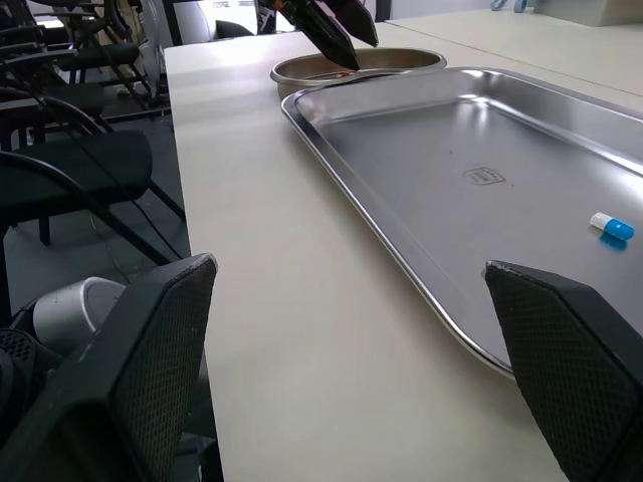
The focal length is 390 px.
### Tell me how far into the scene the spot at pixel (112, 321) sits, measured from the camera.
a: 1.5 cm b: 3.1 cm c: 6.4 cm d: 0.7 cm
c

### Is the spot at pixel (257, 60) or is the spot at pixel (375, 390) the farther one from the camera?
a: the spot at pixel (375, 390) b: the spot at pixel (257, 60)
b

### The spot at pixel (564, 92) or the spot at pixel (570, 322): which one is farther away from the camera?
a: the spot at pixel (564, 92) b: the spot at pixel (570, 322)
a

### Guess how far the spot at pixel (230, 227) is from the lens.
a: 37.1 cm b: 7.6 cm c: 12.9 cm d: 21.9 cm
d

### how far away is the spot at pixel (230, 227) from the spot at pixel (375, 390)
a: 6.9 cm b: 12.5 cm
b

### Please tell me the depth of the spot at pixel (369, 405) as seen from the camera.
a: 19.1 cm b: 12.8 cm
b

